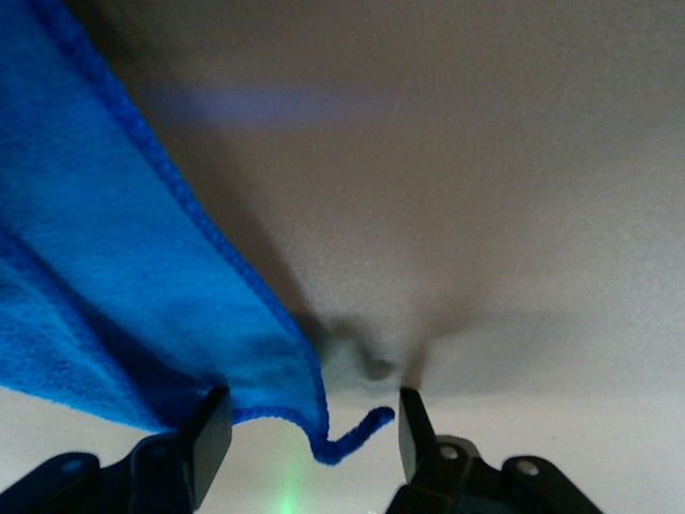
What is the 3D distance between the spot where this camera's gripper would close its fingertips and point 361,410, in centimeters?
1.7

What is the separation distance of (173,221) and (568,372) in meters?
0.129

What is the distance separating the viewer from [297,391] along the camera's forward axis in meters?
0.140

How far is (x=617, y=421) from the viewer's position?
0.538 feet

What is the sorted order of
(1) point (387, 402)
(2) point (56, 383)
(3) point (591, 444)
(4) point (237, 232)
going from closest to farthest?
1. (4) point (237, 232)
2. (2) point (56, 383)
3. (1) point (387, 402)
4. (3) point (591, 444)

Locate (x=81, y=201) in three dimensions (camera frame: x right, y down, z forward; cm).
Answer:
(-5.4, -1.2, 8.5)

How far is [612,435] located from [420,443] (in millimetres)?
109

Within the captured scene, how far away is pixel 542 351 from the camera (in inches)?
5.04

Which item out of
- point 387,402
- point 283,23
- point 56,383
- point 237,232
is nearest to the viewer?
point 283,23

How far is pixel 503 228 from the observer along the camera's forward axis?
0.299ft

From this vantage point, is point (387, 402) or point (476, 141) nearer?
point (476, 141)

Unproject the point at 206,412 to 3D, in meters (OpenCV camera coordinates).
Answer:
(-0.046, 0.051, 0.135)

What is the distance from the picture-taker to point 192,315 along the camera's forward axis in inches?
4.46

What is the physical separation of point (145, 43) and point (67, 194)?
0.037m

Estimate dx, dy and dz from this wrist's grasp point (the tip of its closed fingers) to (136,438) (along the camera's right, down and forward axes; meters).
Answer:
(-0.092, 0.029, 0.038)

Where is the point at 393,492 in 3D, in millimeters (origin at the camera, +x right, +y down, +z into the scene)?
(30, 143, 253)

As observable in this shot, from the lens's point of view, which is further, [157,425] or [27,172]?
[157,425]

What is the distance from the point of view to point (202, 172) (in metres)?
0.084

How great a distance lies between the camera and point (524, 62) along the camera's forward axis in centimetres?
6.5

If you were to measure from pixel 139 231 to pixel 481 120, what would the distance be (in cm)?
7.4

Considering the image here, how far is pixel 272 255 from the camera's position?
100mm

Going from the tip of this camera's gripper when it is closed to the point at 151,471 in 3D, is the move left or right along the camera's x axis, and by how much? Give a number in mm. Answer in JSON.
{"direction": "left", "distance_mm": 38}

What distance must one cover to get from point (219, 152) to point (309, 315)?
55 mm

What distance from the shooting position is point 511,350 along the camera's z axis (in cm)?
12.8

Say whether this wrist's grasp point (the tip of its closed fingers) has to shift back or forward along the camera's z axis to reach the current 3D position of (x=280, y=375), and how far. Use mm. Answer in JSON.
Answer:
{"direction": "back", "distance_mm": 29}

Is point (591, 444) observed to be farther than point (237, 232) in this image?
Yes

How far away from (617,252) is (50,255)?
0.132 m
